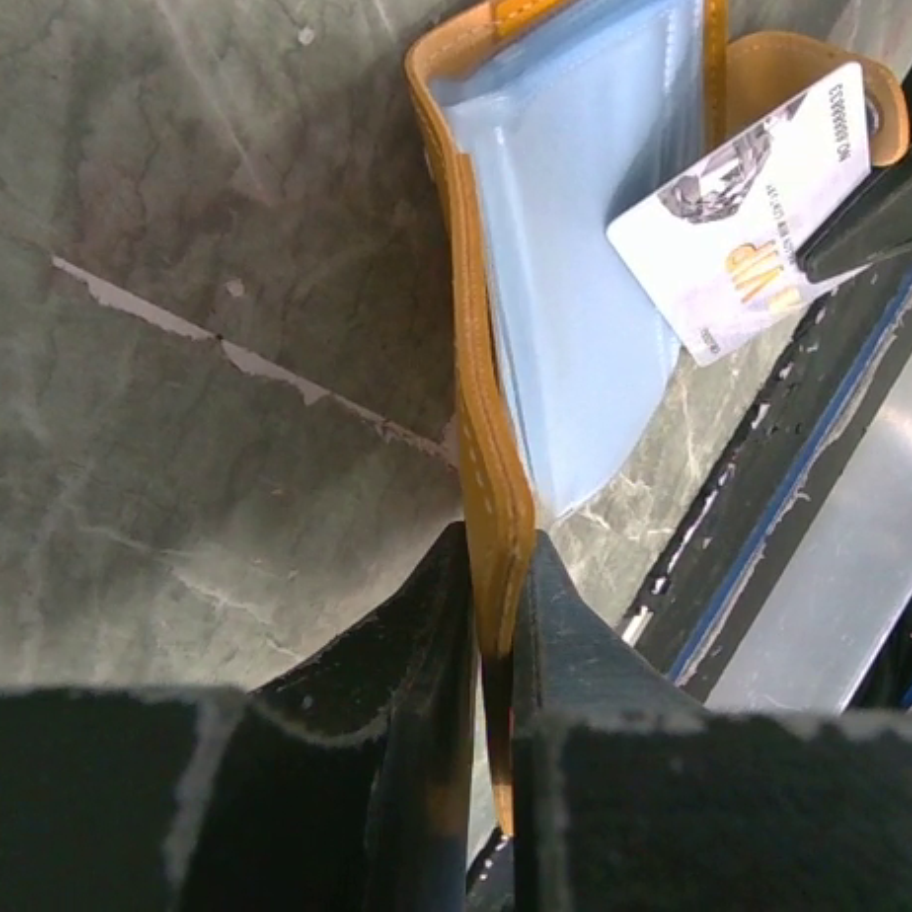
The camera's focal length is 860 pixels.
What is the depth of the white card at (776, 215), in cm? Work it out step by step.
Actual size ≈ 5.5 cm
Opposite edges: (652, 301), (870, 151)
Apparent size = √((870 - 652)² + (301 - 151)²) = 265 px
Distance = focal length · actual size / apparent size = 860 · 5.5 / 265 = 17.8 cm
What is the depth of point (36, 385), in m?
0.11
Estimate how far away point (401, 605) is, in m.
0.10
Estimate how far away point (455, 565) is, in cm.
12.0
